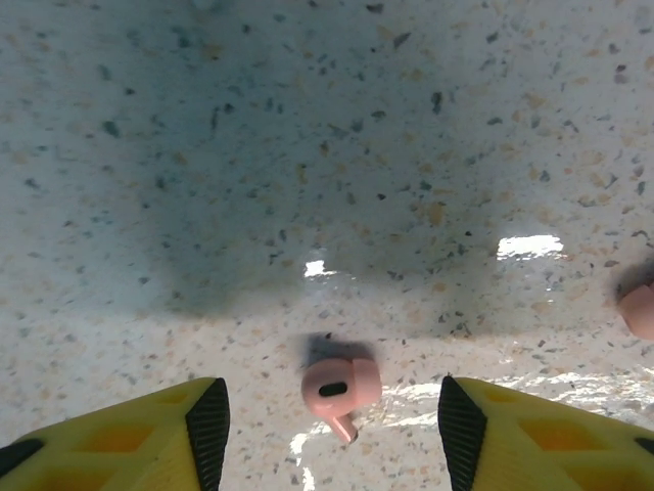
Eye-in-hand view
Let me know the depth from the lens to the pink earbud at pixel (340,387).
103 mm.
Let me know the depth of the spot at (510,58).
77 mm.
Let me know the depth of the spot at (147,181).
95 mm.
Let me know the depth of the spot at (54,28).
82 mm.
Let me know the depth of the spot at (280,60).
81 mm.
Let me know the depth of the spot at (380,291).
102 mm.
